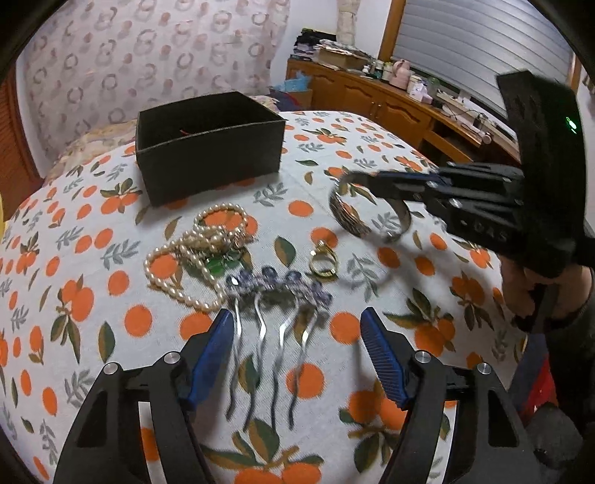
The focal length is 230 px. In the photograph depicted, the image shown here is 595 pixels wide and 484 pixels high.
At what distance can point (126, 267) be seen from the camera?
131 millimetres

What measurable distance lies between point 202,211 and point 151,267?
0.206 feet

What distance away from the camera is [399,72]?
1.13 meters

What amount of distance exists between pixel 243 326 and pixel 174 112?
25.1 centimetres

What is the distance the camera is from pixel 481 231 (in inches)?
3.65

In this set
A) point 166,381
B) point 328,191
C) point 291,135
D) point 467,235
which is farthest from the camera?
point 291,135

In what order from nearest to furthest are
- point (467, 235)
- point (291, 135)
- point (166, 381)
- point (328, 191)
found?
point (166, 381)
point (467, 235)
point (328, 191)
point (291, 135)

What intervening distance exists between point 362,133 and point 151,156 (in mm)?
327

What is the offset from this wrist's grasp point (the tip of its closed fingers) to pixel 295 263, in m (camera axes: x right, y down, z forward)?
(-0.001, -0.028, 0.027)

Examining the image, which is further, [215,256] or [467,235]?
[215,256]

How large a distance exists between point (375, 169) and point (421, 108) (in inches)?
46.84

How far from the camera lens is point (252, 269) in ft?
0.49

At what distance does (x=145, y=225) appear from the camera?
0.512 feet

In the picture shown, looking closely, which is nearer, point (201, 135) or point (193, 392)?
point (193, 392)

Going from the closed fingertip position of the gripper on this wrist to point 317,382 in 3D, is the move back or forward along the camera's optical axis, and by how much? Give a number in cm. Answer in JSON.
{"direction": "back", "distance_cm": 1.9}

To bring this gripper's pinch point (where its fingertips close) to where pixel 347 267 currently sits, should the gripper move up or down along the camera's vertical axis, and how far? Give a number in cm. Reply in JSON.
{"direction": "up", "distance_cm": 2.5}

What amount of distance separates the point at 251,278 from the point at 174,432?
0.325ft

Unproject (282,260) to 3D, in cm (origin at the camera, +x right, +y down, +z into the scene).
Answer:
(-1.0, 0.5, 15.7)

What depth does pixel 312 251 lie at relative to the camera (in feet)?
0.54

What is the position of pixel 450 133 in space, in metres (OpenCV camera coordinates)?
(0.907, -0.710, 0.995)

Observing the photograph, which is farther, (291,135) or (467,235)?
(291,135)

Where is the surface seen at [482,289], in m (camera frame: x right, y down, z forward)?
(0.186, 0.036, 0.172)

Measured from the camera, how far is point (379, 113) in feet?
4.02

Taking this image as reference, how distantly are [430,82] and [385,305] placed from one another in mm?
1752

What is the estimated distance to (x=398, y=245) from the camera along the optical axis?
0.18 meters

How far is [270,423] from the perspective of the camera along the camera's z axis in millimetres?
94

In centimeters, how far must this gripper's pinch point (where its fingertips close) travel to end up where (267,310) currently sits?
1.8
